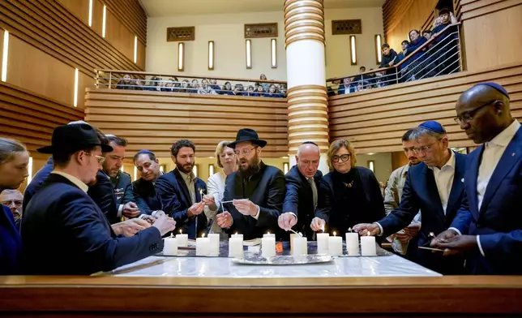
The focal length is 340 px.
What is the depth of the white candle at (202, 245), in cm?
188.6
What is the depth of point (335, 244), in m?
1.85
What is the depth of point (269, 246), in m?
1.78
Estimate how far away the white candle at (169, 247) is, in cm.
192.3
